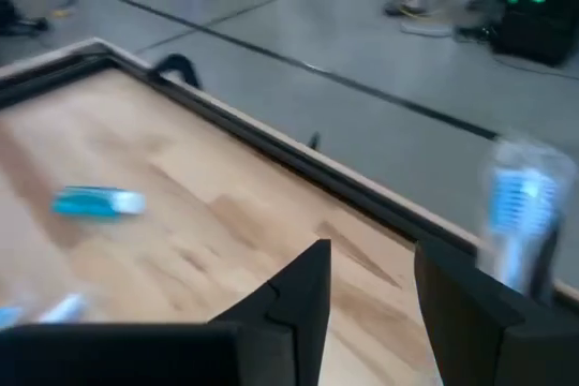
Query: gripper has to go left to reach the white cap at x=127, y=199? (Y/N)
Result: Y
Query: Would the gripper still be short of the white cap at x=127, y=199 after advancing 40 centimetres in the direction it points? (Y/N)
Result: N
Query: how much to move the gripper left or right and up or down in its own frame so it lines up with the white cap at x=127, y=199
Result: left: 23.5 centimetres / down: 7.7 centimetres
